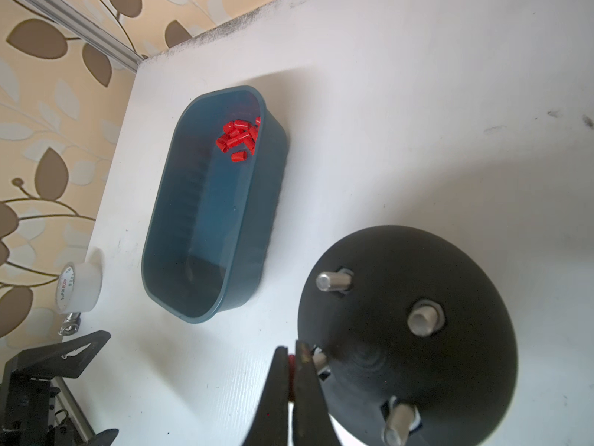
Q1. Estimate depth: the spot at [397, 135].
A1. 24.2 cm

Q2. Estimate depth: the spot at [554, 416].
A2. 16.3 cm

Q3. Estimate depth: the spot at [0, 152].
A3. 48.9 cm

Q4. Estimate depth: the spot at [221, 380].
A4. 30.2 cm

